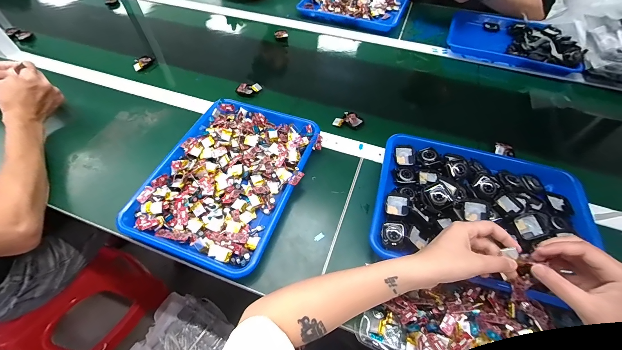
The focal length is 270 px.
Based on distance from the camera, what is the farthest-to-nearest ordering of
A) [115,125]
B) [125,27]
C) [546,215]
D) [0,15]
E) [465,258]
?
[0,15], [125,27], [115,125], [546,215], [465,258]

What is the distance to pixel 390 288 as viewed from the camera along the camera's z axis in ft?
1.092

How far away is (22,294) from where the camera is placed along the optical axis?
604 millimetres

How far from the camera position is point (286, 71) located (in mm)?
1378

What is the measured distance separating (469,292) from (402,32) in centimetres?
69.9

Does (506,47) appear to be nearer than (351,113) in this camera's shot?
No

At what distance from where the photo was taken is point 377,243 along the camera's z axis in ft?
1.335

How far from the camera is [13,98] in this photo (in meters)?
0.517

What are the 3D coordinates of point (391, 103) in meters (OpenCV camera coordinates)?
(0.331, -0.297, 1.126)

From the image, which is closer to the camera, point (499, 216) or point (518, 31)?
point (499, 216)

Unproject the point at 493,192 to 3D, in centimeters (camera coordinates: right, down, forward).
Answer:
(29.2, 2.9, 43.8)

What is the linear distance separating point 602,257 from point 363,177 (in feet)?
1.033

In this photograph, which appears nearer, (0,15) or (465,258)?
(465,258)

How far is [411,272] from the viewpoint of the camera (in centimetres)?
33.0

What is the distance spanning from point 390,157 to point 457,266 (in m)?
0.219

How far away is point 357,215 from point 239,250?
20.1 cm

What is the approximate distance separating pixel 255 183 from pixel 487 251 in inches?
14.33

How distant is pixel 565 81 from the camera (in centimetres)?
61.8

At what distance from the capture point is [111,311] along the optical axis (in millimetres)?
1122

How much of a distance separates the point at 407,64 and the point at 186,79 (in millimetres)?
718

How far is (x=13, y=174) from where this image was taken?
443mm

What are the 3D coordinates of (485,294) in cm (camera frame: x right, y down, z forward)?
(23.3, 16.0, 36.7)

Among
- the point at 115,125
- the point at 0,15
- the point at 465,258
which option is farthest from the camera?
the point at 0,15
